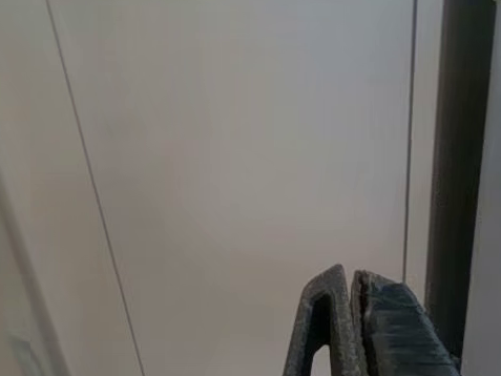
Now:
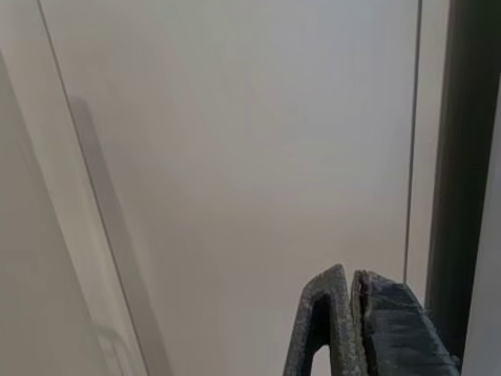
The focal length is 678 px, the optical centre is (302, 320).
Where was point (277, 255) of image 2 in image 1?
[281, 297]
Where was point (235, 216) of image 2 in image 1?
[241, 259]
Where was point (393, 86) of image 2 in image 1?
[389, 137]
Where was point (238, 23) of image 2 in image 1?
[247, 79]
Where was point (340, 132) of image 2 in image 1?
[341, 180]
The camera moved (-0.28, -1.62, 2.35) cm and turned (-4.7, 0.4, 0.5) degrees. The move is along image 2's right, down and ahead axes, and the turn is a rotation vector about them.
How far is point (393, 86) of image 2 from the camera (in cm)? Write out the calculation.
In image 1: (389, 137)
Lens distortion: small
Corrected for the turn = (389, 137) rotated by (4.7, -0.4, -0.5) degrees = (385, 75)
Disparity in y = 75 - 86 = -11 px
Pixels from centre = 75 - 320 = -245 px
Depth = (focal length × move down - pixels from centre × move ahead) / disparity = (678 × (-1.62) - (-245) × 2.35) / (-11) = (-1098.36 - (-575.75)) / (-11) = -522.61 / (-11) = 47.5 cm
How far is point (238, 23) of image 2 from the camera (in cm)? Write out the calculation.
In image 1: (247, 79)
Lens distortion: small
Corrected for the turn = (247, 79) rotated by (4.7, -0.4, -0.5) degrees = (238, 15)
Disparity in y = 15 - 23 = -8 px, too small to triangulate
Estimated depth ≈ 48.7 cm
